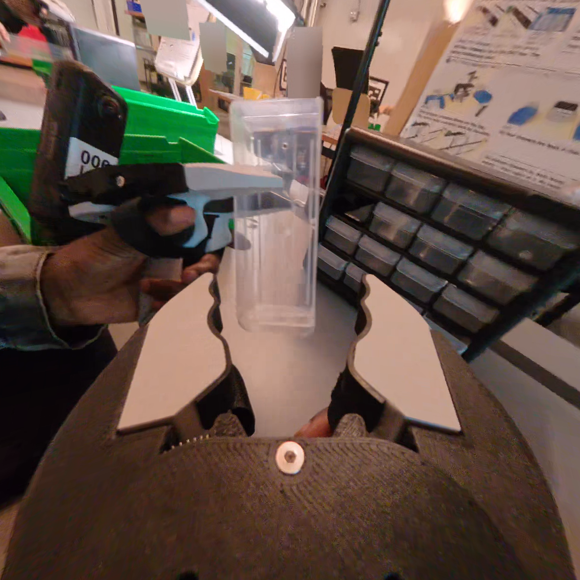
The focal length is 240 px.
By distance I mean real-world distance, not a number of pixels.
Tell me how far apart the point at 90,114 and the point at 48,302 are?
13.2 centimetres

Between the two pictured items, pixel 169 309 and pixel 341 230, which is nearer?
pixel 169 309

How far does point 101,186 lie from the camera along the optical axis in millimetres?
136

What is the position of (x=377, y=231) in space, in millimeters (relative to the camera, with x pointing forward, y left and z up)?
(321, -115, 77)

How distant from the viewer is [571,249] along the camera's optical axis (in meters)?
0.207

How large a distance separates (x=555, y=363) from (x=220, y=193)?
1.861 ft

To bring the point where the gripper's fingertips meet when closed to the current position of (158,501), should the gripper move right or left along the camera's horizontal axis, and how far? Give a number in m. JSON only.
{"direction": "left", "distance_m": 0.023}

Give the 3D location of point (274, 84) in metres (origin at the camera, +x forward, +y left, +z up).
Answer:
(2.435, 0.153, 2.054)

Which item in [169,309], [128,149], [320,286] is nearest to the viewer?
[169,309]

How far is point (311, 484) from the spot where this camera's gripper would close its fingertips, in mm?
108

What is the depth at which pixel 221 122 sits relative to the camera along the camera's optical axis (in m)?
4.435

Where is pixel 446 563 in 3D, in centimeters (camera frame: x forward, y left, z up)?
(3.8, -2.4, -4.3)

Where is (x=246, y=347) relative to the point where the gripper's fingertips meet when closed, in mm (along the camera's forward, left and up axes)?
(134, 50, -74)

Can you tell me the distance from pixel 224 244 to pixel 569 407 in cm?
49.2

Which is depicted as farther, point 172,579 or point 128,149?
point 128,149

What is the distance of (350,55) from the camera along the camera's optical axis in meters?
1.529

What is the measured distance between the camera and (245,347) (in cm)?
27.8

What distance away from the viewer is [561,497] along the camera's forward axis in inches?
9.33

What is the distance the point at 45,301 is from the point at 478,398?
0.231 m

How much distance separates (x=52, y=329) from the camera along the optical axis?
0.169 m

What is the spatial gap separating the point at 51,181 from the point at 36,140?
30.6 centimetres

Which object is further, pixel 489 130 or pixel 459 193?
pixel 489 130

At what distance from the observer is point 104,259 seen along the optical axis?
0.153m

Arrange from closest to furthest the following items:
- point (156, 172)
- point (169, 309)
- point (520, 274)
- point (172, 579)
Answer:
point (172, 579) < point (169, 309) < point (156, 172) < point (520, 274)

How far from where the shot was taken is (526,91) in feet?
1.106

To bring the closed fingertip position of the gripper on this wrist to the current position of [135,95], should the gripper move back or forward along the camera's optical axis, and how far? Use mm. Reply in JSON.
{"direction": "forward", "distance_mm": 588}

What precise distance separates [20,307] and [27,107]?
978 mm
